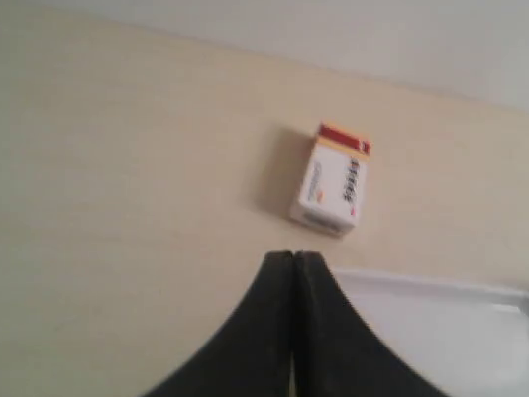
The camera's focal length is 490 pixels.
Moving the tray at (487,344) away from the photo's centre by pushing: which side is the pusher on, left or right?
=> left
For the tray at (487,344) to come early in a sideways sweep across the picture, which side should the sweep start on, left or right?
=> right
